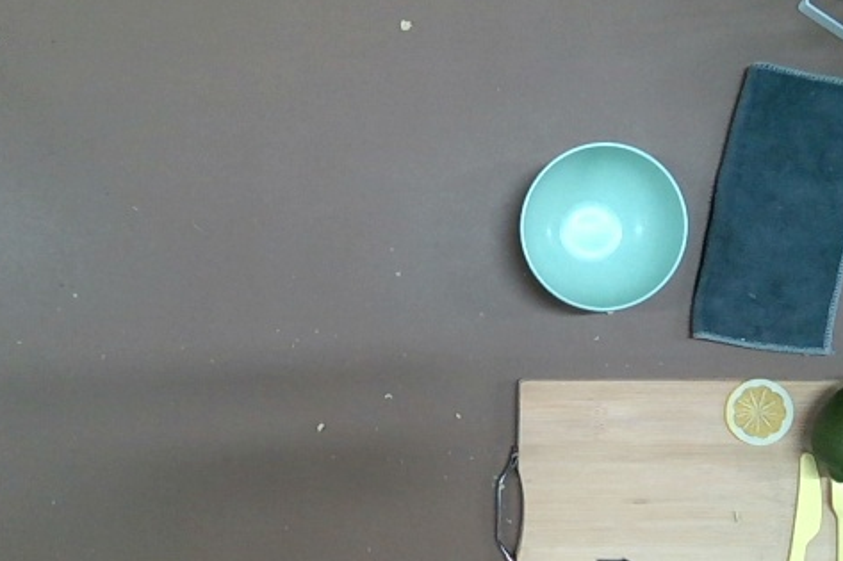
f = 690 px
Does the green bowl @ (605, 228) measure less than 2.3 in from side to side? No
